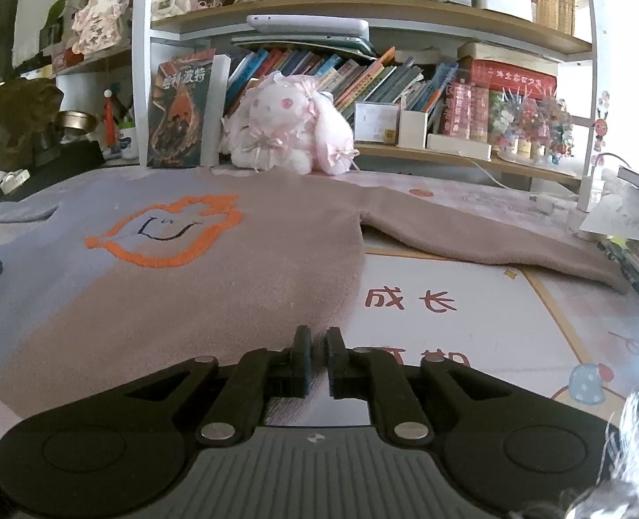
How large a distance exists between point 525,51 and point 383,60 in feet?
1.024

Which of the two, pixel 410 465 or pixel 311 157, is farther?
pixel 311 157

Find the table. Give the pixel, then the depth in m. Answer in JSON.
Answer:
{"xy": [478, 323], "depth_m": 0.194}

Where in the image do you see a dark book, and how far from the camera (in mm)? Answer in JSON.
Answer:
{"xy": [179, 114], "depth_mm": 551}

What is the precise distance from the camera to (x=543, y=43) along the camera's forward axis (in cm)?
43.8

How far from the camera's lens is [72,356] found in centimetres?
12.9

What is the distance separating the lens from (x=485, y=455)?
46 mm

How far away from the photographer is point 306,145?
495 mm

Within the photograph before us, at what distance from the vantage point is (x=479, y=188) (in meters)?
0.501

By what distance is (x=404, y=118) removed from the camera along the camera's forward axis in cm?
56.0

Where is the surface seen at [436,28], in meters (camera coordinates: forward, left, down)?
(0.513, -0.239, -0.464)

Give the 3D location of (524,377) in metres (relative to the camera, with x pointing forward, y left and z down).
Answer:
(0.149, -0.115, 0.066)

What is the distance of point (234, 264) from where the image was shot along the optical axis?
0.224 meters

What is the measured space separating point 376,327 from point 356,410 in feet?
0.242

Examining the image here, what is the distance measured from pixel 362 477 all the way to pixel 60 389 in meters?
0.144

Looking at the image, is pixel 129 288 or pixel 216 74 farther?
pixel 216 74

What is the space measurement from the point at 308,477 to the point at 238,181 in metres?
0.430

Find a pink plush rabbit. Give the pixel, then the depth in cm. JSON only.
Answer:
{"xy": [285, 131], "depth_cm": 49.0}

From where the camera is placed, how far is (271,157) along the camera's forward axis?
0.509 meters

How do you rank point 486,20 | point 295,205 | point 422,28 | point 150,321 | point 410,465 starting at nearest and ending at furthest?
point 410,465 → point 150,321 → point 295,205 → point 486,20 → point 422,28
